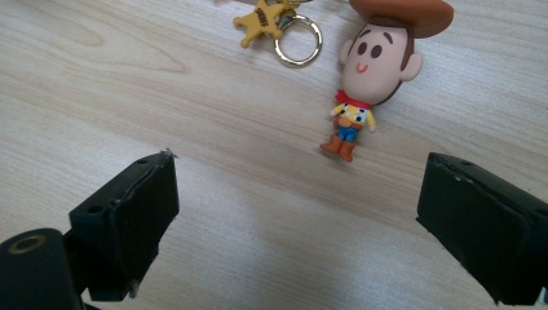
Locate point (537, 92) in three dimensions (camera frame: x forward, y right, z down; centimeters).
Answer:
(12.8, 12.1, -2.9)

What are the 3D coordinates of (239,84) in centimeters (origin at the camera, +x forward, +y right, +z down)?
(14.1, -1.7, -3.5)

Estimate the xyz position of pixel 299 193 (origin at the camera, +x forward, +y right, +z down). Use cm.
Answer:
(13.8, 1.3, 1.9)

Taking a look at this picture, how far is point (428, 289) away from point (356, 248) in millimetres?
39

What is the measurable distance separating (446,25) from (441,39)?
0.095 ft

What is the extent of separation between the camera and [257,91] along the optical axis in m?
0.14

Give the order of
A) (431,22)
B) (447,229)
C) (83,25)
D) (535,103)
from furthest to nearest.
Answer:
(83,25) > (535,103) > (431,22) > (447,229)

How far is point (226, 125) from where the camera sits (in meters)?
0.14

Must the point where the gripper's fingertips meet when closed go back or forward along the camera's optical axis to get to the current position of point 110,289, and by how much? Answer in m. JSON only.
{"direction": "back", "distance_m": 0.048}

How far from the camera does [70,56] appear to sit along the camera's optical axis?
0.15 m

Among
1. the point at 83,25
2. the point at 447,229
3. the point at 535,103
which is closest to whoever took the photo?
the point at 447,229

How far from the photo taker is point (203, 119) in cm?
14.3

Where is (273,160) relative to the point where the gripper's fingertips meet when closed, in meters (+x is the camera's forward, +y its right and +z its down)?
(0.027, -0.009, -0.004)

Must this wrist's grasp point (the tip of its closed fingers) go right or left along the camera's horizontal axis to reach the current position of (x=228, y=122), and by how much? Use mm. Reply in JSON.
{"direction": "left", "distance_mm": 32}

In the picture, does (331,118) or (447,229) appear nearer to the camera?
(447,229)

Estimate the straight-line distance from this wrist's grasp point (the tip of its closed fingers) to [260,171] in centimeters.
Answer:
3.2

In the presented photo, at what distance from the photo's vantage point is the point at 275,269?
140 millimetres

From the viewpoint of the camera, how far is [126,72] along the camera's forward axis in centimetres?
14.7

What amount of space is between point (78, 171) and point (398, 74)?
0.16 meters

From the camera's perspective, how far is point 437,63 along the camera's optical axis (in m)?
0.13

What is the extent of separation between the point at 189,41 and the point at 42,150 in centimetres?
10.0

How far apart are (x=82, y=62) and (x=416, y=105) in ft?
0.57

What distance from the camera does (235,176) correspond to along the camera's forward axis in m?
0.14

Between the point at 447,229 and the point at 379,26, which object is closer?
the point at 447,229

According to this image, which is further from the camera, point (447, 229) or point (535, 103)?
point (535, 103)

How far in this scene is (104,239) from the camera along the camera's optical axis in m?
0.06
